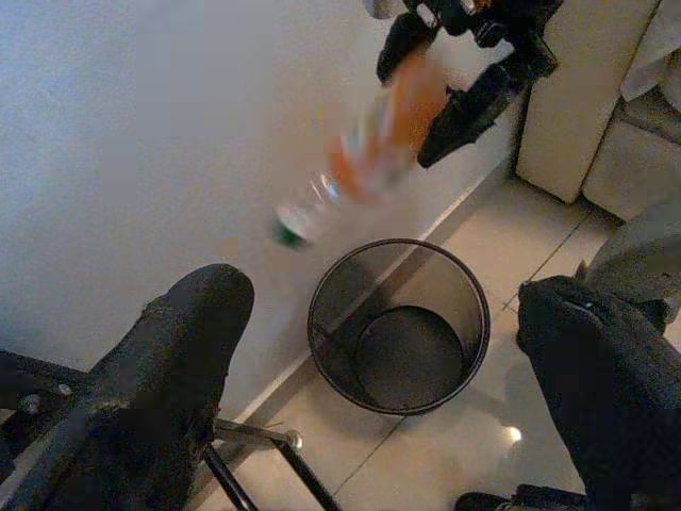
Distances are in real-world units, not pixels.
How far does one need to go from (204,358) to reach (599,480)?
69mm

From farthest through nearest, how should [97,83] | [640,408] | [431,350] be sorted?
[431,350], [97,83], [640,408]

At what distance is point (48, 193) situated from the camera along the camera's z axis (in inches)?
12.33

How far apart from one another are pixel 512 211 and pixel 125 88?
2.505 ft

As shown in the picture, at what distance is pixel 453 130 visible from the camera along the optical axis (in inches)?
9.97

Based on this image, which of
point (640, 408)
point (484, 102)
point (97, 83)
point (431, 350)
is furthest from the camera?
point (431, 350)

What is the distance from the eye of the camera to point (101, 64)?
0.29 m

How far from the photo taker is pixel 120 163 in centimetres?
33.9

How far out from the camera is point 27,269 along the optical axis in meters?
0.33

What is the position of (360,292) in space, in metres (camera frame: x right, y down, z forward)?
(0.030, 0.066, 0.802)

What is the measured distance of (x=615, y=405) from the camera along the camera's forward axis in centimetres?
6.7

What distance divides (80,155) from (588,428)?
13.74 inches

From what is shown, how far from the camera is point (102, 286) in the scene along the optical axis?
0.39m

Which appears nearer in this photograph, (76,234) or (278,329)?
(76,234)

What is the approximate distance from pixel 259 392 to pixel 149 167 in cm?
51.0

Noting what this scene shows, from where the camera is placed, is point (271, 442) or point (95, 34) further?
point (271, 442)

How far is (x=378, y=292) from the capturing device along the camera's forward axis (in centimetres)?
83.0

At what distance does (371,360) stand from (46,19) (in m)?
0.70

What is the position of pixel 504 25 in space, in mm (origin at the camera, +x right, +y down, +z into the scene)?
(84, -120, 224)

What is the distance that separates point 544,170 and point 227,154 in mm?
724

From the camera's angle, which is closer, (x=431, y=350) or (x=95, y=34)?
(x=95, y=34)

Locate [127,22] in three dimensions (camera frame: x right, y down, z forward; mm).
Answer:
(-141, -153, 283)

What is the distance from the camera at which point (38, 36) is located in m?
0.26
